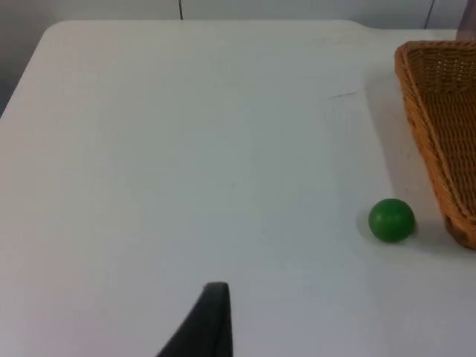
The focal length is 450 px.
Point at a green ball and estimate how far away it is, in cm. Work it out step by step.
Pixel: (391, 221)
Edge pixels: (379, 201), (404, 239)
Size in the image = √((404 - 379)² + (239 - 201)²) = 45 px
True size ≈ 4.4 cm
Distance = focal length × true size / size in the image = 450 × 4.4 / 45 = 44.0 cm
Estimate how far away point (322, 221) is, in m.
0.484
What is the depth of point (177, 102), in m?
0.614
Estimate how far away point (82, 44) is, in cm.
70.5
